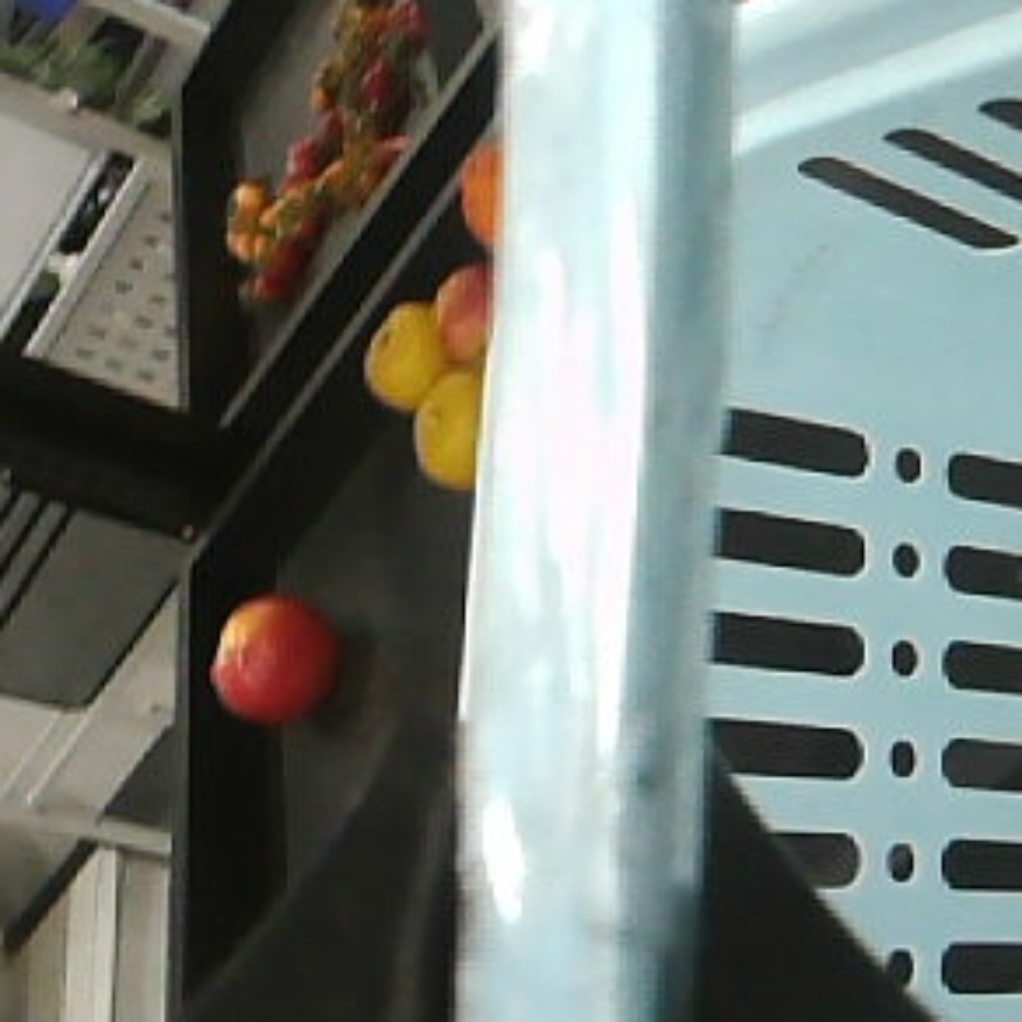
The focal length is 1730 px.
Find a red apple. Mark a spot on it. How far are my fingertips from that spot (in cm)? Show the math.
Where the fingertips would meet: at (549, 827), depth: about 12.0 cm
Red apple: at (274, 670), depth: about 124.1 cm
Forward = object depth - fingertip depth = 124.1 - 12.0 = 112.1 cm
Right of the fingertips: about -19.4 cm
Down from the fingertips: about 16.7 cm
Total distance = sqrt(forward^2 + right^2 + down^2) = sqrt(112.1^2 + (-19.4)^2 + 16.7^2) = 115.0 cm
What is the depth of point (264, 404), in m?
1.474
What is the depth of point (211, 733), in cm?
132.0
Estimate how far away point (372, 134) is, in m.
1.576
